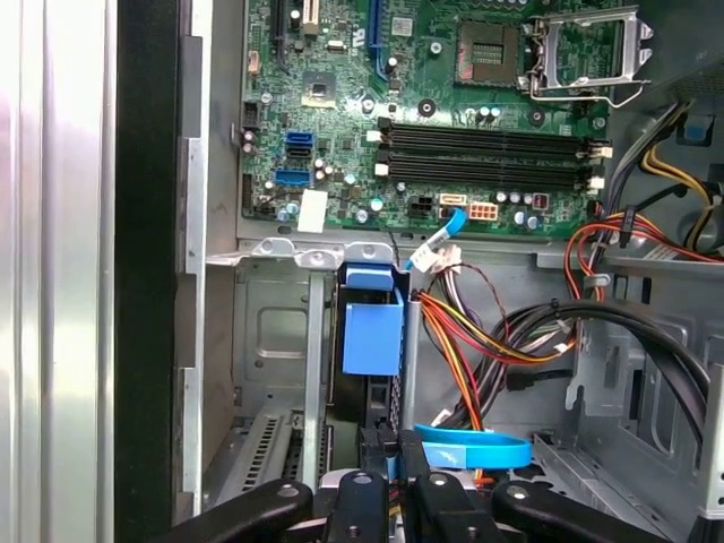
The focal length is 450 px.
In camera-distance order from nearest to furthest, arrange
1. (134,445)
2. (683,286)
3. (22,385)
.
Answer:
(134,445) < (683,286) < (22,385)

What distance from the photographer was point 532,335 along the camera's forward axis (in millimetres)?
293

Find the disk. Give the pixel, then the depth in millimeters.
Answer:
(373, 334), 165 millimeters

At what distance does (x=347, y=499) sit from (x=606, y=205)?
0.291 meters

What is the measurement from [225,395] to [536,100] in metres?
0.283

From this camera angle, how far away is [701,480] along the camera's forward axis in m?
0.176

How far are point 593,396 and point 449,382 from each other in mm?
96

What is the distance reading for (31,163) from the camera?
1.006 ft

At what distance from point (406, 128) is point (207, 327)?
17.7 centimetres

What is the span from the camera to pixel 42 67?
302 millimetres

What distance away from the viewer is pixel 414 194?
0.997 ft

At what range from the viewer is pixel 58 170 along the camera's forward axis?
308mm

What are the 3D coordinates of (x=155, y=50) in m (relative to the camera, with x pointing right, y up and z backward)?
(-0.064, 0.071, -0.138)

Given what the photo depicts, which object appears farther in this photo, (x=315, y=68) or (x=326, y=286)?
(x=315, y=68)

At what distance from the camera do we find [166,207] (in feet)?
0.469

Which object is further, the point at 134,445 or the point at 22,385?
the point at 22,385

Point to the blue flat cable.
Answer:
[475, 450]

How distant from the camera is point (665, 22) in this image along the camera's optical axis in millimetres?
266

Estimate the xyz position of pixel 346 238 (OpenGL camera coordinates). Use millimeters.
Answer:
(-11, 27, -309)
